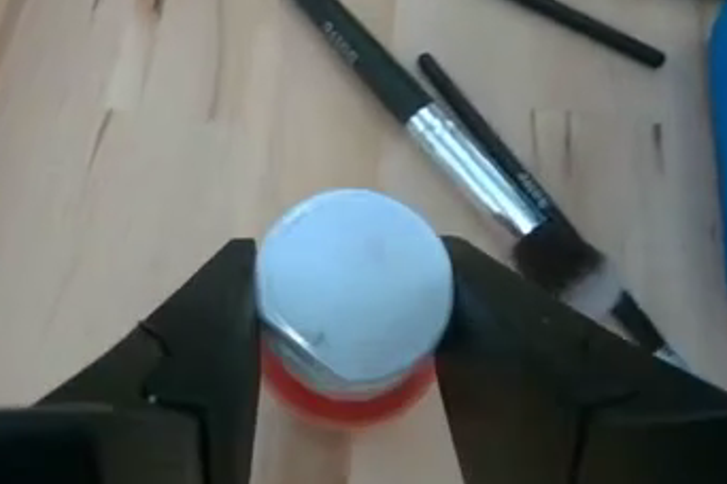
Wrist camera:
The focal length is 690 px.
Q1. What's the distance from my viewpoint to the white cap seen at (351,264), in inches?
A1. 3.6

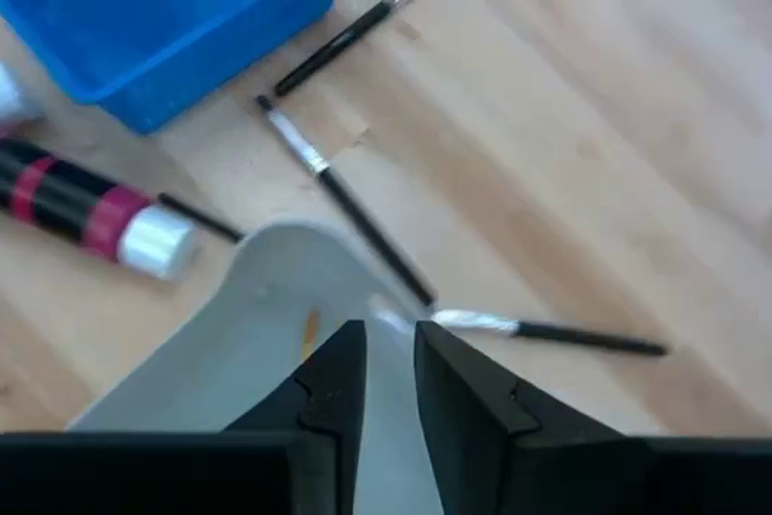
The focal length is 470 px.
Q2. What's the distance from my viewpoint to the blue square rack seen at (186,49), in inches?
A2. 7.1

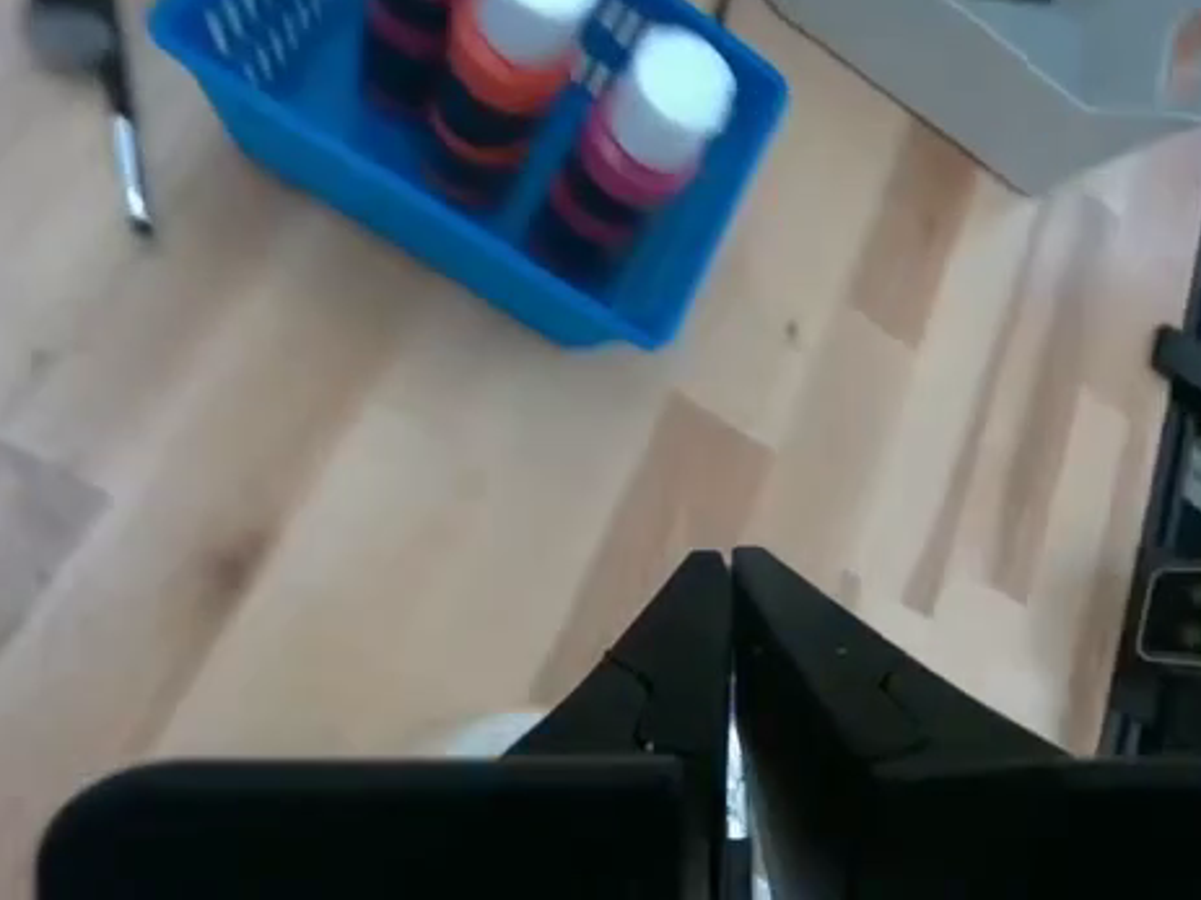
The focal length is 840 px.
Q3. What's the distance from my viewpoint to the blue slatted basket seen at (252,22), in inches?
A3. 9.3

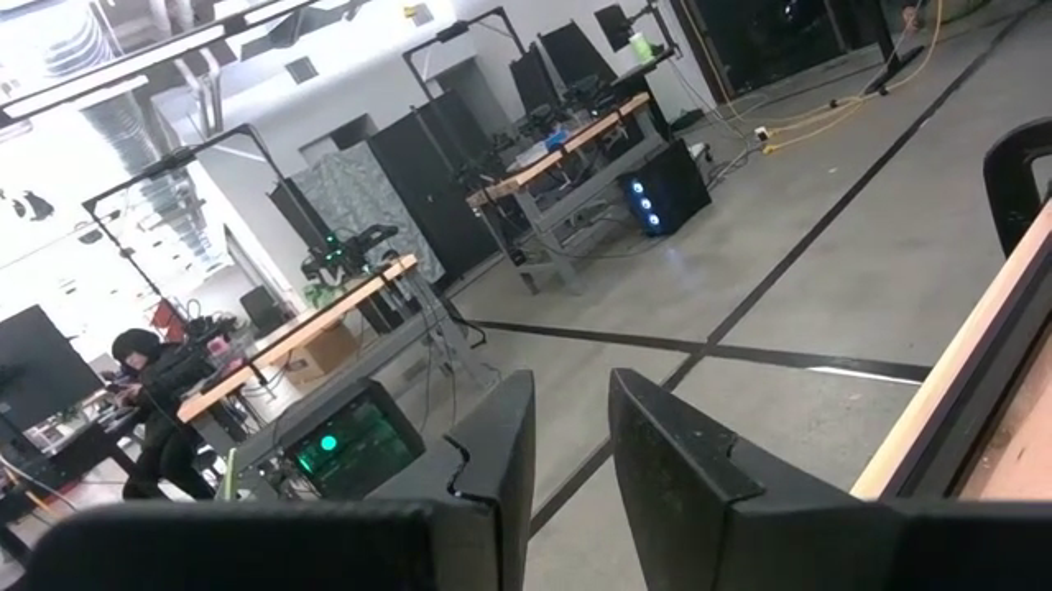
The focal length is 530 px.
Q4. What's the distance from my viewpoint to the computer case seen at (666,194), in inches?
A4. 138.1

